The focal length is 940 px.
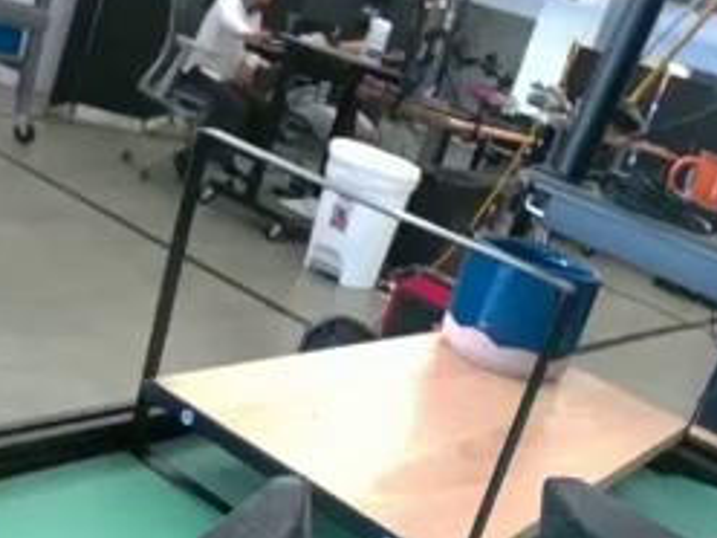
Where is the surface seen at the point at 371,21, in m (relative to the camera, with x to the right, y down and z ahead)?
(0.053, -1.064, 4.173)

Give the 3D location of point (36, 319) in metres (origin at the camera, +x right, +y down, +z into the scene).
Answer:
(-0.873, 0.139, 2.515)

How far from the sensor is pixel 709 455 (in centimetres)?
76.9

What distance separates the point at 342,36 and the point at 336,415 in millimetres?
3848

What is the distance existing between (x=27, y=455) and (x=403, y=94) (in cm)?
380.1

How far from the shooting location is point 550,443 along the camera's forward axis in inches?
22.42

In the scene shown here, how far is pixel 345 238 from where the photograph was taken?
370.8 cm

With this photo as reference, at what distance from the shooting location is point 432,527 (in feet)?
1.374

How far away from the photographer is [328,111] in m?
4.184

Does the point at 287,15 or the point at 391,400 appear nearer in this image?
the point at 391,400

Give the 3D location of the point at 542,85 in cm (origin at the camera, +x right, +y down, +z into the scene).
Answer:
(76.2, -75.7, 399.7)

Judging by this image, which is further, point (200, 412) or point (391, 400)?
point (391, 400)

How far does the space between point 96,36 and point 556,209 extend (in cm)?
351.9

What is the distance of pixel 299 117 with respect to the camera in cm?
414.7

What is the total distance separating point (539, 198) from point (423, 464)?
68.6cm

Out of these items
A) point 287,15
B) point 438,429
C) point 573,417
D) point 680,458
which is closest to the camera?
point 438,429

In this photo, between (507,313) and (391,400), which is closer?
(391,400)

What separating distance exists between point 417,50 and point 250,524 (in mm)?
4256

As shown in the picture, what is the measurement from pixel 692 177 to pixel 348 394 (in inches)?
36.12

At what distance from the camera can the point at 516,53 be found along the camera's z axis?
415.8 cm

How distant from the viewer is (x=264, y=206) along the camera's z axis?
437.3 centimetres

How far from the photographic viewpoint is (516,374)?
0.668 meters

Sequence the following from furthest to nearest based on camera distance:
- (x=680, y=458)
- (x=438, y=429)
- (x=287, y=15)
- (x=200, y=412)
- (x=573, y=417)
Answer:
(x=287, y=15), (x=680, y=458), (x=573, y=417), (x=438, y=429), (x=200, y=412)
